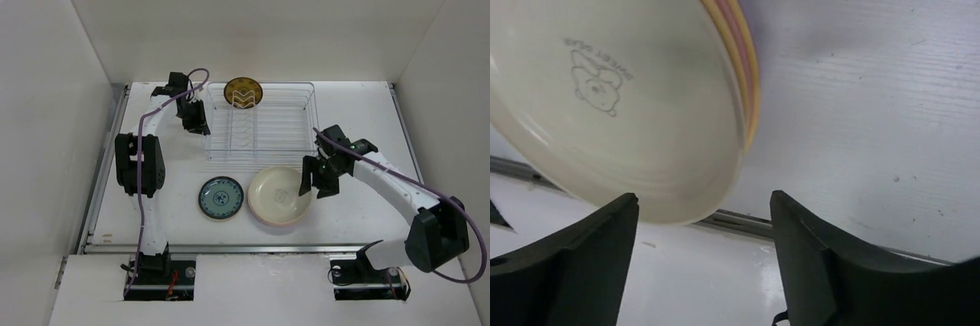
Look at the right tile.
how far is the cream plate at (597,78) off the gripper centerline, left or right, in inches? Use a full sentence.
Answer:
For the fingers to line up with the cream plate at (597,78), the hand should shift 2.5 in to the left.
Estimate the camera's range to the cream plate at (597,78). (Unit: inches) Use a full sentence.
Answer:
Relative to the camera, the cream plate at (597,78) sits at a depth of 7.7 in.
